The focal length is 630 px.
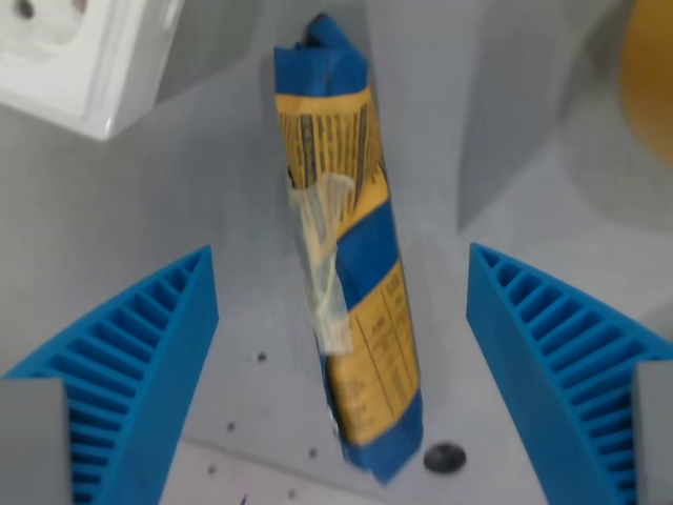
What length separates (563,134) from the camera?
0.685 feet

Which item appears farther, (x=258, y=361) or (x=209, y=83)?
(x=258, y=361)

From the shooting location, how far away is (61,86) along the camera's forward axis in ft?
0.499

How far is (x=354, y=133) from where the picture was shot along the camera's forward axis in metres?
0.174

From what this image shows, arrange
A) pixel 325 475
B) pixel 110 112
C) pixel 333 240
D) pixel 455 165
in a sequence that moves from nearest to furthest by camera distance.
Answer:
pixel 110 112 < pixel 333 240 < pixel 455 165 < pixel 325 475

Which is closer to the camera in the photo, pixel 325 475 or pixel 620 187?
pixel 620 187

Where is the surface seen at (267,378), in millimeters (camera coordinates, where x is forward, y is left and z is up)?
(248, 28, -47)

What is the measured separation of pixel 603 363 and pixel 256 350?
0.517 ft

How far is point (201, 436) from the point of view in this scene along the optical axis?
0.851ft

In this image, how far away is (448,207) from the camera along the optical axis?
21.9 centimetres

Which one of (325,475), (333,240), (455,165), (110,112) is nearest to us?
(110,112)

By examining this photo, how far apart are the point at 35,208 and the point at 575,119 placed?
0.181 meters

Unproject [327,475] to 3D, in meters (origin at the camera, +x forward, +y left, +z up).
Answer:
(0.270, 0.005, -0.091)

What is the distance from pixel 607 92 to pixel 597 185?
0.031 meters

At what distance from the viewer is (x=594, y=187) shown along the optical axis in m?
0.217

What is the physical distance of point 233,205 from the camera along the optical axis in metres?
0.217

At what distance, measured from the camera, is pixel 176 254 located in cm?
22.5

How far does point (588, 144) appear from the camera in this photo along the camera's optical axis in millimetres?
210

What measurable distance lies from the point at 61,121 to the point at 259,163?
0.068 metres

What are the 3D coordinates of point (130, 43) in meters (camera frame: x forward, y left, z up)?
(0.153, 0.050, 0.051)

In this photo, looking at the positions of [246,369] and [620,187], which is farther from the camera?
[246,369]

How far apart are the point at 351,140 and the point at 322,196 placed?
0.018m
